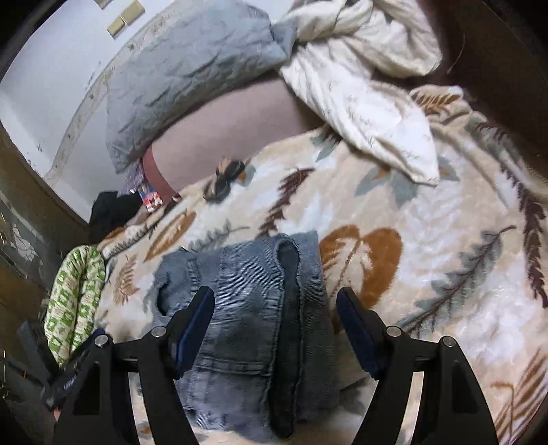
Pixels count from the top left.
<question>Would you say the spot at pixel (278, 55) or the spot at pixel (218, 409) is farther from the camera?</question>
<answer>The spot at pixel (278, 55)</answer>
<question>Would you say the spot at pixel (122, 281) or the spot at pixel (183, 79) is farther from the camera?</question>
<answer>The spot at pixel (122, 281)</answer>
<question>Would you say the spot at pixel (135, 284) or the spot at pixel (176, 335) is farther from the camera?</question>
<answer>The spot at pixel (135, 284)</answer>
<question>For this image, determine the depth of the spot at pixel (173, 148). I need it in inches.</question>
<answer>18.9 inches</answer>
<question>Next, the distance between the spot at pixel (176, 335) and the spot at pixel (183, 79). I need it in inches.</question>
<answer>19.9 inches</answer>
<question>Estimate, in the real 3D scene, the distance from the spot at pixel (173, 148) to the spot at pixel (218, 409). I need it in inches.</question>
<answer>22.1 inches</answer>
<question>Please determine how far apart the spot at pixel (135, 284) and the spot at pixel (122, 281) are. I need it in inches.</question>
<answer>3.3 inches</answer>
